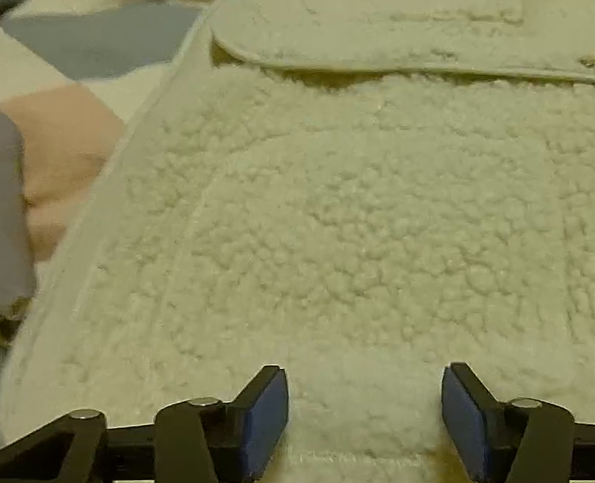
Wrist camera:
**I want to know how far the spot at pixel [111, 414] is from the camera. Give it in centimetres.**
17.9 centimeters.

**What's the distance from my viewpoint to the spot at pixel [164, 84]? Give it in centimetres.**
30.6 centimeters.

**The spot at pixel [574, 79] is how far from the camera? Give it in centimetres.**
25.4 centimeters.

**how far away is the spot at pixel [231, 120] from the camera in this shot
Give it in centimetres.**
26.6 centimeters.

**Could you tell me how far apart the spot at pixel [111, 414] and the spot at pixel [380, 2] really are? Give it in centimetres.**
28.2 centimeters.

**Tell me the distance between the spot at pixel [231, 120] and the spot at pixel [574, 79]. Give it in centimetres.**
17.9 centimeters.

**What distance is the spot at pixel [380, 2] from the camera at? Give it in centimetres.**
32.4 centimeters.

